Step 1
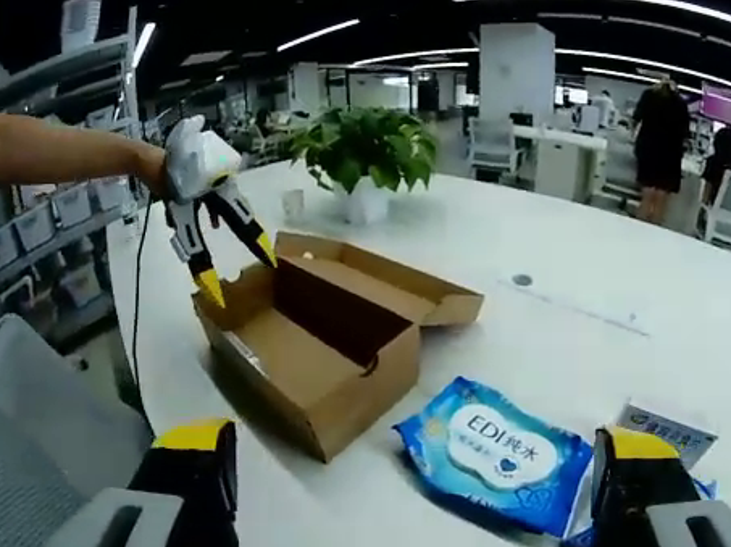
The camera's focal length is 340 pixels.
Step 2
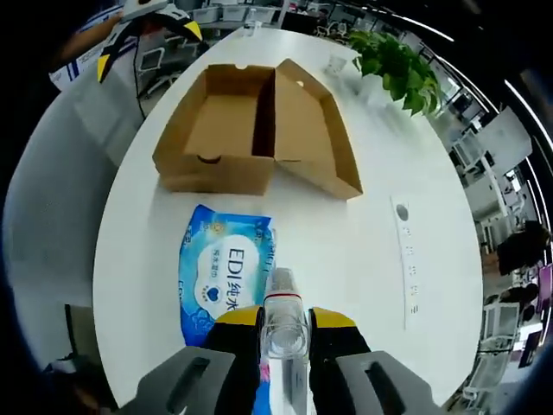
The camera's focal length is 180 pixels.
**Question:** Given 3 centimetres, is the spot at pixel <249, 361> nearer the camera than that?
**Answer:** no

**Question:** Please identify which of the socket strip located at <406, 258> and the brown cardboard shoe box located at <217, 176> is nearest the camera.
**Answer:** the brown cardboard shoe box

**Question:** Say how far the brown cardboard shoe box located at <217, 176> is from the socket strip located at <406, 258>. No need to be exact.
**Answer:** about 37 centimetres

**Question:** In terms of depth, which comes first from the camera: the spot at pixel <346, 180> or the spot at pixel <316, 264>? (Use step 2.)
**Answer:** the spot at pixel <316, 264>

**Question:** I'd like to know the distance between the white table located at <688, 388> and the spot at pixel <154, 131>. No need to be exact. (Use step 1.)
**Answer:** about 680 centimetres

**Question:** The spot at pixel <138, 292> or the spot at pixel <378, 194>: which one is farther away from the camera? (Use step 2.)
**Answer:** the spot at pixel <378, 194>

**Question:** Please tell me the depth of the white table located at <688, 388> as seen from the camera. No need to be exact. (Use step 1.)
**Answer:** about 28 centimetres

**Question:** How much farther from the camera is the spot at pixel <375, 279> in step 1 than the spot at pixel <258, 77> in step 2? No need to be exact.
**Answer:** 26 centimetres

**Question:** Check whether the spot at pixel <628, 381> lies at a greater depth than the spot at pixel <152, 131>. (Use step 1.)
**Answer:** no

